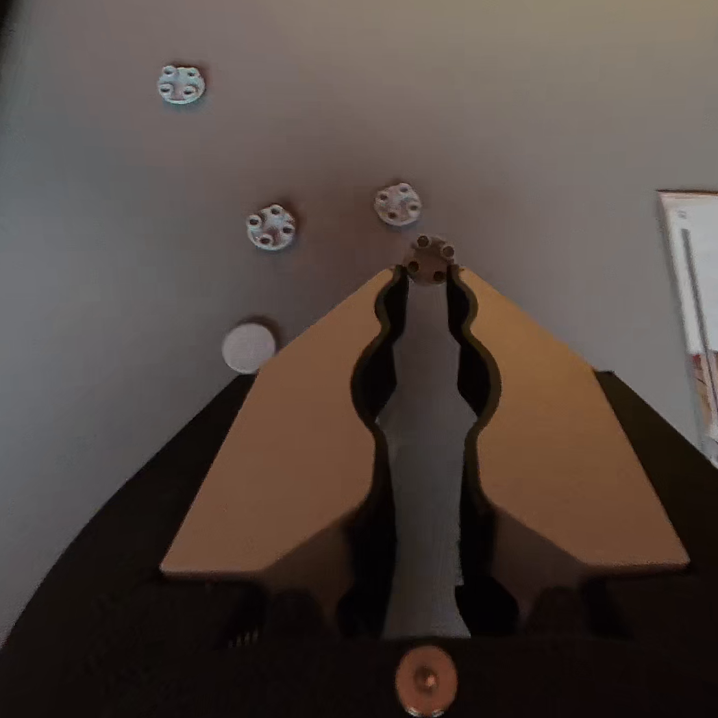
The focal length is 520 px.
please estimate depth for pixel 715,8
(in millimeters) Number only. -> 203
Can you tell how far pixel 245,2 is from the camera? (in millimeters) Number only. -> 206
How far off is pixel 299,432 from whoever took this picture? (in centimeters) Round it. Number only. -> 9
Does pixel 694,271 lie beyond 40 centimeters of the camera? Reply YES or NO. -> NO
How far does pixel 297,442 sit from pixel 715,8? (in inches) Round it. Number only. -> 11
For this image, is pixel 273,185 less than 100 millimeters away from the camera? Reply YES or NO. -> NO
